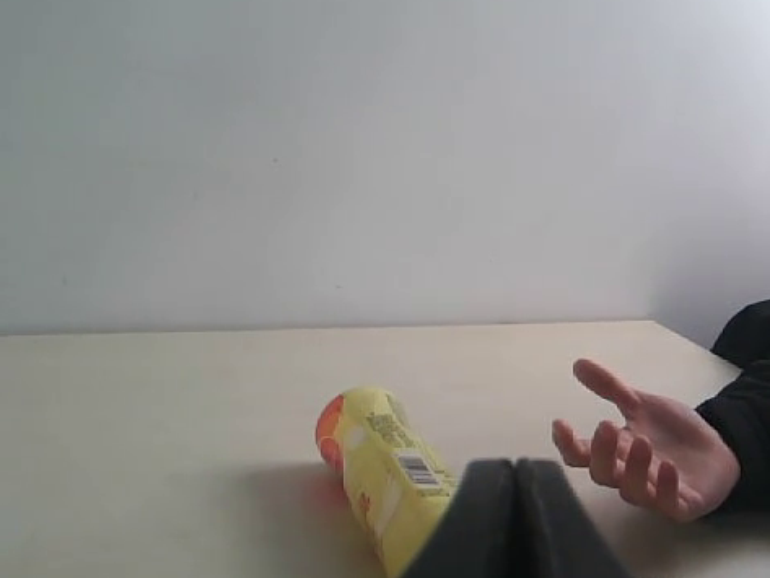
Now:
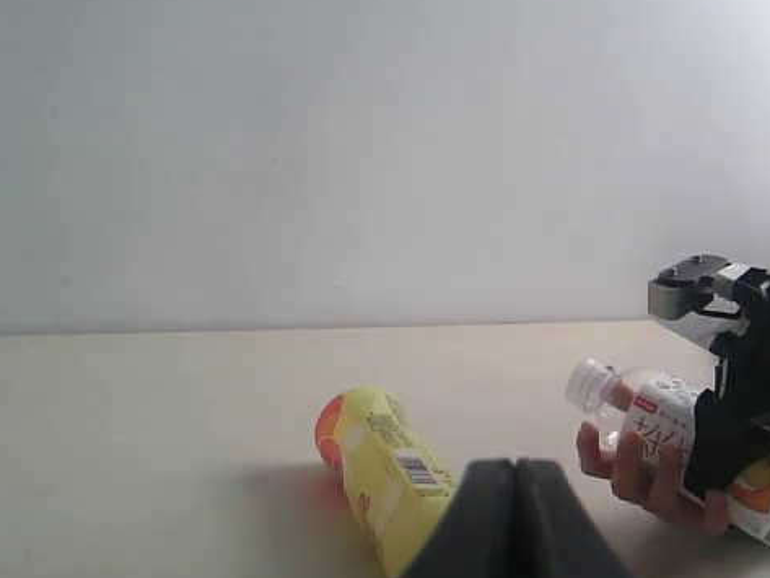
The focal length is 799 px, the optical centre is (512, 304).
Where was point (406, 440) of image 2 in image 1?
[406, 440]
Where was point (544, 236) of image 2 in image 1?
[544, 236]
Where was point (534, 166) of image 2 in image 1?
[535, 166]
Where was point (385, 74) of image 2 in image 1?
[385, 73]
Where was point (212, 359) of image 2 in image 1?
[212, 358]
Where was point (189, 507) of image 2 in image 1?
[189, 506]
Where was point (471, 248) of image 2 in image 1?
[471, 247]
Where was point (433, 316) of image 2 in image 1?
[433, 316]
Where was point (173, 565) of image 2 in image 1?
[173, 565]
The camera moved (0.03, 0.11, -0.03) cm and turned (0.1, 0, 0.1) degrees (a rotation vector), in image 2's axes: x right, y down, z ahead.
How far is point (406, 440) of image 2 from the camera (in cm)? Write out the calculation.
Same point in image 1: (406, 440)
Lens distortion: small
Corrected for the turn = (406, 440) rotated by (-0.1, 0, -0.1) degrees = (406, 442)
Disparity in y = 442 − 440 = 2 px, too small to triangulate
Depth by eye ≈ 51.7 cm
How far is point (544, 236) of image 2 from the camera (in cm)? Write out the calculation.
Same point in image 1: (544, 236)
Lens distortion: small
Corrected for the turn = (544, 236) rotated by (-0.1, 0, -0.1) degrees = (544, 237)
Disparity in y = 237 − 236 = 1 px, too small to triangulate
Depth by eye ≈ 95.4 cm
